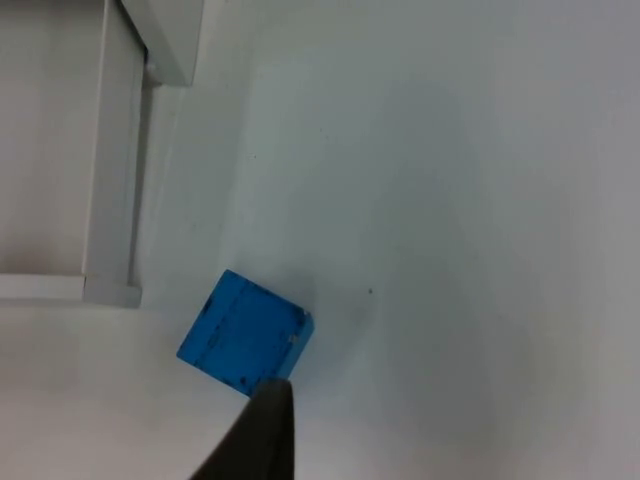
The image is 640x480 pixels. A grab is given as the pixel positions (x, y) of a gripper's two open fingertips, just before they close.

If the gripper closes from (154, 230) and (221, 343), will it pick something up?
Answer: No

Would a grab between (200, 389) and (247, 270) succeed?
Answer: Yes

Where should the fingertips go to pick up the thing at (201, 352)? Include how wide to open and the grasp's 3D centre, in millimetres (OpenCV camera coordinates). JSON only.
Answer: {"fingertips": [[195, 312], [312, 373]], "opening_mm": 71, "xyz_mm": [-35, 45, 323]}

